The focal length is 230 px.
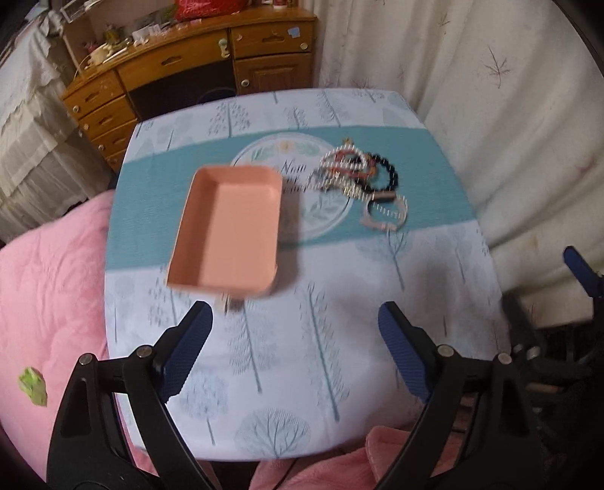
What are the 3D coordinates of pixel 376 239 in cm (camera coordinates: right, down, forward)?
(12.8, 0.1, 36.2)

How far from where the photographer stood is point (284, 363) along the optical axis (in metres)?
0.29

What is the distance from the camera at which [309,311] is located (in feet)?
1.04

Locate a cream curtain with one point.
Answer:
(490, 94)

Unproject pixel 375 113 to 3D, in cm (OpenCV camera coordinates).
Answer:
(19.1, -30.8, 48.7)

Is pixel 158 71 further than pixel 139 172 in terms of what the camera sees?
Yes

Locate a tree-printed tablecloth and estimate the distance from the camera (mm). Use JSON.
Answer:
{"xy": [283, 358], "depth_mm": 290}

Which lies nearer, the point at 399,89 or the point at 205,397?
the point at 205,397

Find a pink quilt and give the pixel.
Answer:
[50, 286]

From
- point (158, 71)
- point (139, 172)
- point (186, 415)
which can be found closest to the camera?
point (186, 415)

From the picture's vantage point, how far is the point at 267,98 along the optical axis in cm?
49.4

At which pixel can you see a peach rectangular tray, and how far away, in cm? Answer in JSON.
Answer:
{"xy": [230, 230], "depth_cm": 37.0}

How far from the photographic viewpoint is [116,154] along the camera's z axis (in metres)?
1.08

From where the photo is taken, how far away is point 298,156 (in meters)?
0.42

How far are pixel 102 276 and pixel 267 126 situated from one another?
0.54 meters

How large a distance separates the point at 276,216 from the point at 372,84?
0.66 metres

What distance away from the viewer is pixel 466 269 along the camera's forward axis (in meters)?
0.34

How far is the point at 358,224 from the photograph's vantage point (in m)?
0.37

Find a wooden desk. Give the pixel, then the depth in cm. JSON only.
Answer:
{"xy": [196, 63], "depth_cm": 79.2}

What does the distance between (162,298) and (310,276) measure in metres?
0.24

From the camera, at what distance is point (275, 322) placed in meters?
0.31

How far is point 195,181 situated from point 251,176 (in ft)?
0.32
